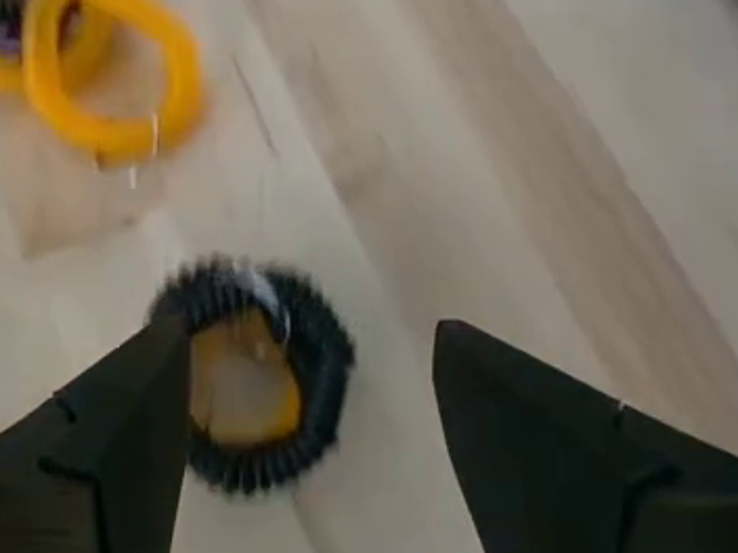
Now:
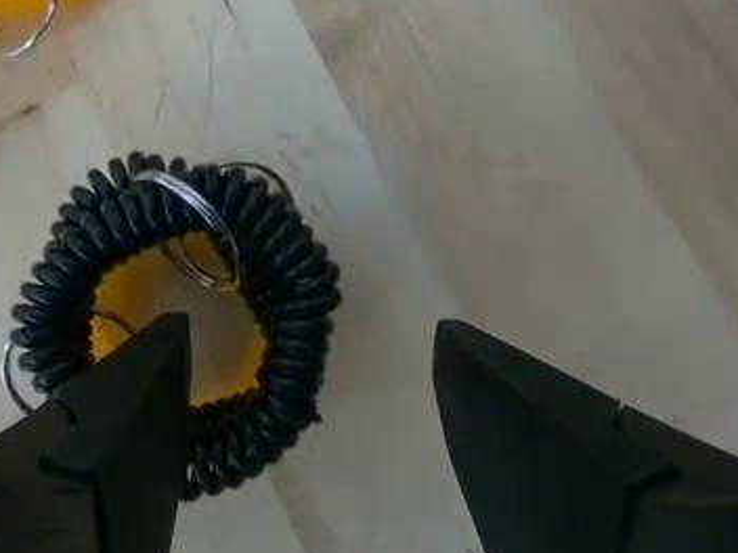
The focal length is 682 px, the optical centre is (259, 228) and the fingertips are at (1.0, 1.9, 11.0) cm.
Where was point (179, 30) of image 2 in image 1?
[239, 173]
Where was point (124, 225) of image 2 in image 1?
[200, 304]
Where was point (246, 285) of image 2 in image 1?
[288, 349]
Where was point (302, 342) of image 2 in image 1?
[327, 387]
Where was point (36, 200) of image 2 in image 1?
[130, 287]
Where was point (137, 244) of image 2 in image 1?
[207, 318]
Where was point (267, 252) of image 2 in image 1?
[304, 324]
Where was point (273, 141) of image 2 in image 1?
[304, 257]
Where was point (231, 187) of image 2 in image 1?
[279, 277]
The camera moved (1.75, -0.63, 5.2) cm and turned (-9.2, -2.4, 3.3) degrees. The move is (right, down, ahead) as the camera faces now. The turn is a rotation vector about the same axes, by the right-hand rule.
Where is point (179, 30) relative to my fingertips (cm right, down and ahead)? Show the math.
Match in image 1: (239, 173)
Lens distortion: small
With the camera's turn undone = (239, 173) rotated by (9.2, 2.4, -3.3) degrees = (261, 61)
Parallax in x = 261 - 179 = 82 px
Pixels from centre = 261 - 259 = 2 px
Depth = (focal length · move right - pixels from centre · move ahead) / parallax = (682 · 1.75 - 2 · 5.2) / 82 = (1193.5 - 10.4) / 82 = 1183.1 / 82 = 14.4 cm
Right of the camera = (x - centre x) · depth / focal length = (179 - 259) · 14.4 / 682 = -1.7 cm
Down from the camera = (y - centre y) · depth / focal length = (30 - 228) · 14.4 / 682 = -4.2 cm
From the fingertips = (right, down, depth) - fingertips = (-1.7, -4.2, 14.4) - (1.0, 1.9, 11.0) = (-2.7, -6.1, 3.4) cm
Would closing now pinch that exact spot? no
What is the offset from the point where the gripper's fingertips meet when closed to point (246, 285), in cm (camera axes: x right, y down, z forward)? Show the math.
Match in image 1: (288, 349)
Lens distortion: small
With the camera's turn undone = (288, 349) rotated by (9.2, 2.4, -3.3) degrees = (320, 236)
Parallax in x = 320 - 246 = 74 px
Pixels from centre = 320 - 259 = 61 px
Depth = (focal length · move right - pixels from centre · move ahead) / parallax = (682 · 1.75 - 61 · 5.2) / 74 = (1193.5 - 317.2) / 74 = 876.3 / 74 = 11.8 cm
Right of the camera = (x - centre x) · depth / focal length = (246 - 259) · 11.8 / 682 = -0.2 cm
Down from the camera = (y - centre y) · depth / focal length = (285 - 228) · 11.8 / 682 = 1.0 cm
From the fingertips = (right, down, depth) - fingertips = (-0.2, 1.0, 11.8) - (1.0, 1.9, 11.0) = (-1.2, -0.9, 0.8) cm
Would closing now pinch that exact spot? maybe
